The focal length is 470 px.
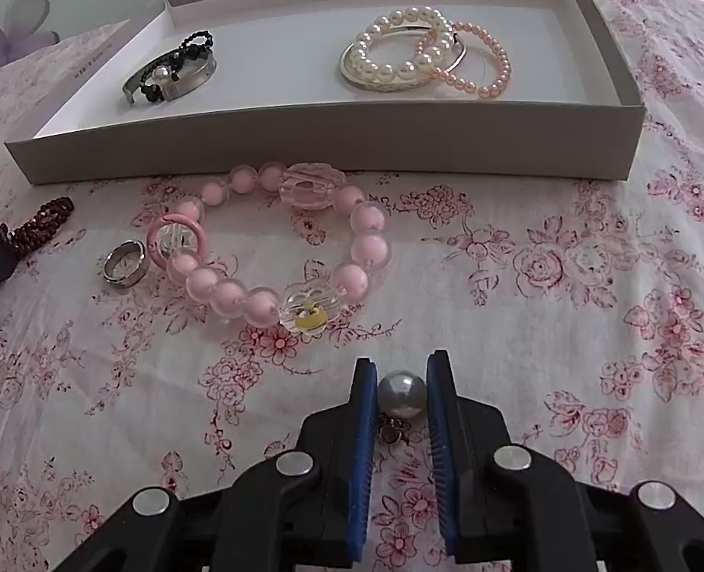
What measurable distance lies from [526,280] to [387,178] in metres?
0.069

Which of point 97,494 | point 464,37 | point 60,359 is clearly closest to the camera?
point 97,494

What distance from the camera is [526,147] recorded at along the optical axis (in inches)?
6.00

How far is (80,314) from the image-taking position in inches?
6.63

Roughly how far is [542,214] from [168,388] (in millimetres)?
140

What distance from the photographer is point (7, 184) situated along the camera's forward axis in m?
0.254

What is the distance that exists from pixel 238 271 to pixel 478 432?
107 mm

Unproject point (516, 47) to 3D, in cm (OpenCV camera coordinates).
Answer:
(8.8, -13.1, 22.4)

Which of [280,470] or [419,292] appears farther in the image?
[419,292]

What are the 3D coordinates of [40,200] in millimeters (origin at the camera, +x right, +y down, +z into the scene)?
(-185, -46, 229)

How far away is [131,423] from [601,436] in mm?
140

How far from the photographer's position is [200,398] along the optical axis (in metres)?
0.138

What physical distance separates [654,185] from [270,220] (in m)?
0.151

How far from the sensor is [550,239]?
0.148 m

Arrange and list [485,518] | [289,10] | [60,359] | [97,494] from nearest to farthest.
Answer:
[485,518] → [97,494] → [60,359] → [289,10]

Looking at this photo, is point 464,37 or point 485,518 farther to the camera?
point 464,37

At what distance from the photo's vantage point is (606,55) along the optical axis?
169 mm

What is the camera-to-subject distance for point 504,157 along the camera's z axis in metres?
0.159

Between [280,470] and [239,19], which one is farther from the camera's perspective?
[239,19]

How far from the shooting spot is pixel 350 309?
0.482 feet

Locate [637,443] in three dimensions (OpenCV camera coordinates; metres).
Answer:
(0.074, 0.044, 0.103)

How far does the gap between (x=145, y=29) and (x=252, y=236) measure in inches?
10.56

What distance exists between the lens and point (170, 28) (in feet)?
1.104
